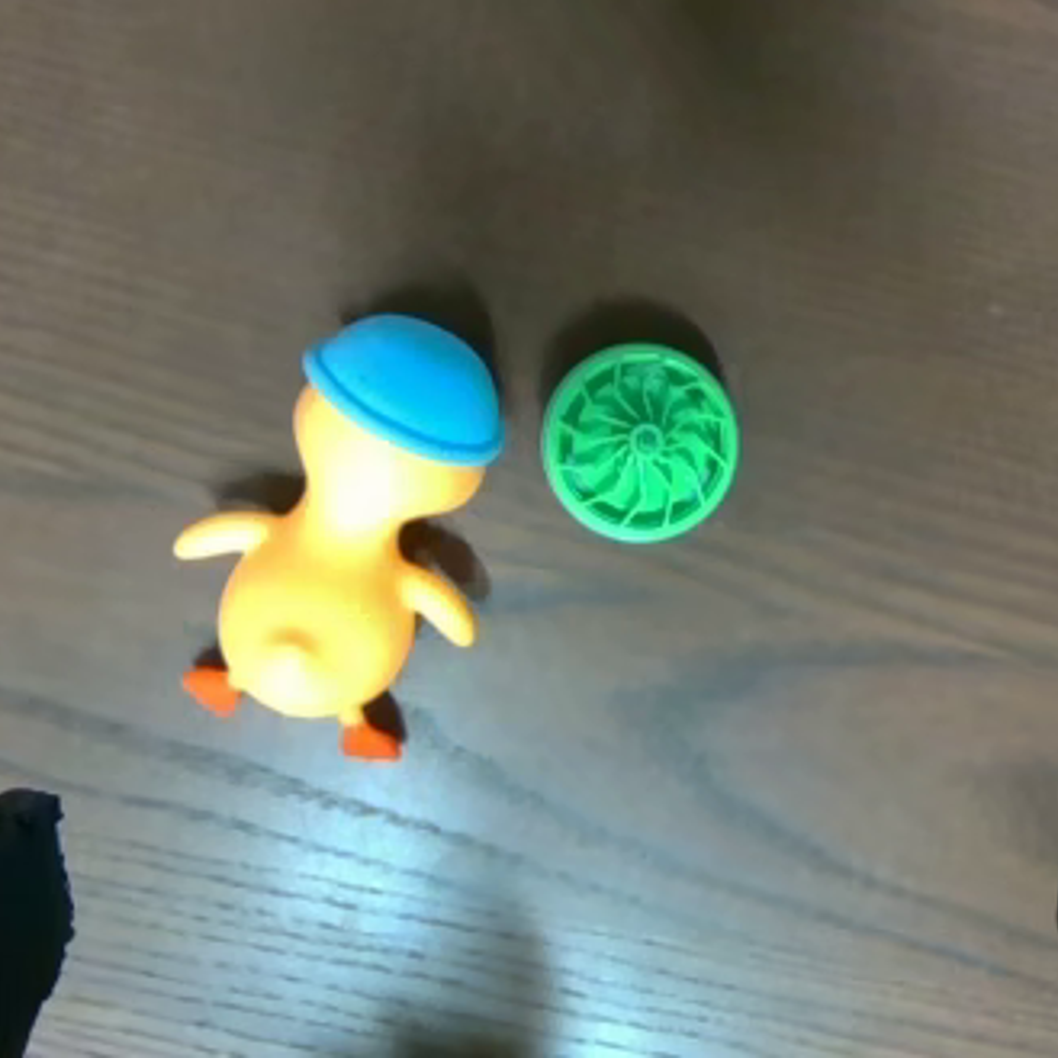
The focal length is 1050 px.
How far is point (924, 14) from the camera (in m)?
0.298
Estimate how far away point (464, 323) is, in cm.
29.5
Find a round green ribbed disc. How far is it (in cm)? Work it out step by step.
Position in the image: (641, 419)
Edges: (641, 345), (641, 541)
Size in the image = 541 − 345 = 196 px
True size ≈ 5.1 cm
Depth = focal length × true size / size in the image = 1050 × 5.1 / 196 = 27.3 cm
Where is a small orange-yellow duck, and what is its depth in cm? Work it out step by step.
Position in the image: (397, 413)
Edges: (255, 697), (477, 358)
Size in the image = √((477 − 255)² + (697 − 358)²) = 405 px
True size ≈ 9.9 cm
Depth = focal length × true size / size in the image = 1050 × 9.9 / 405 = 25.7 cm
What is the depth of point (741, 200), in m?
0.297
